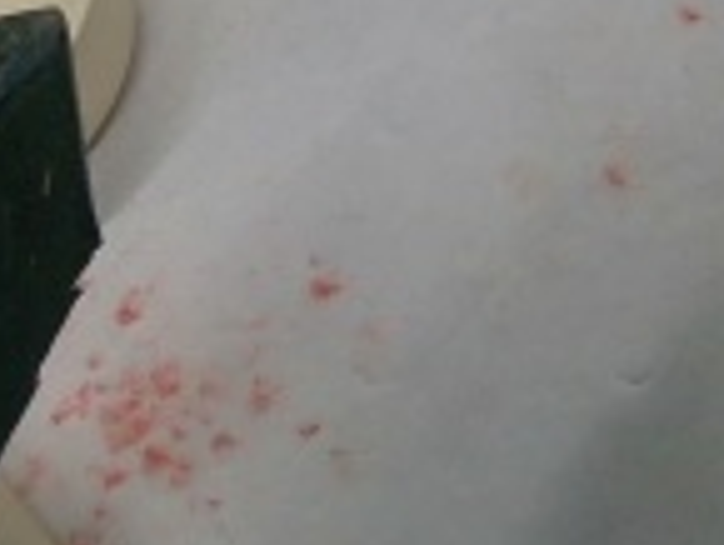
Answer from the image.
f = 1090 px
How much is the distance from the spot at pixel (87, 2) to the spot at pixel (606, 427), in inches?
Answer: 4.2 inches
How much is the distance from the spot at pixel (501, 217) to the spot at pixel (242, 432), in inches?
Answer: 1.9 inches
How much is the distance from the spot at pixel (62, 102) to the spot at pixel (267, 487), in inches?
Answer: 2.7 inches
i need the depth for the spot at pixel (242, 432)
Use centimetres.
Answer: 15.9 centimetres
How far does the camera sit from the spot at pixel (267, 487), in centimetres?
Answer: 15.4 centimetres
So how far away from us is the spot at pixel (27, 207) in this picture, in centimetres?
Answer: 9.7 centimetres
